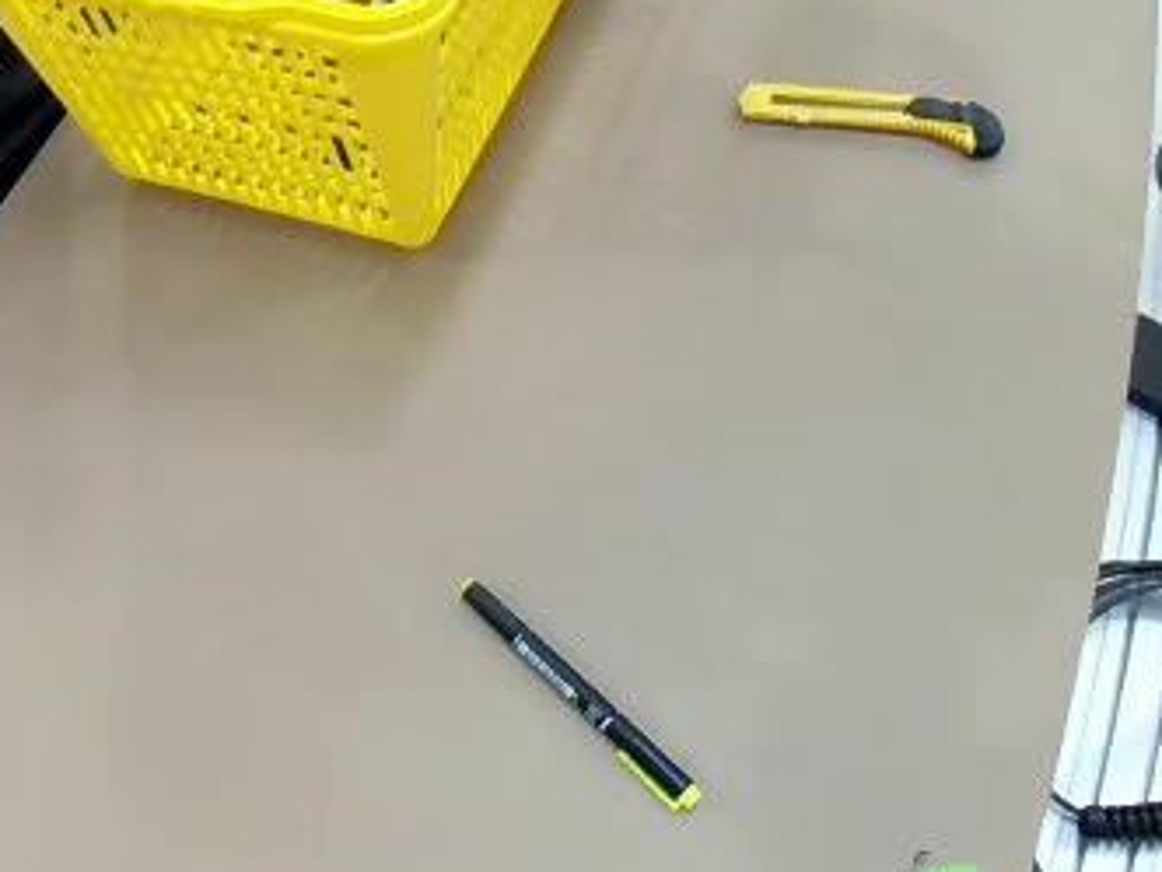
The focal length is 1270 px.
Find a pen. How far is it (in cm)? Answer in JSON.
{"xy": [547, 663], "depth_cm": 51.9}
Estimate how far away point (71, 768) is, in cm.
52.3
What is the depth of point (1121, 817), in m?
0.600
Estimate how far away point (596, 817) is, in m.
0.497
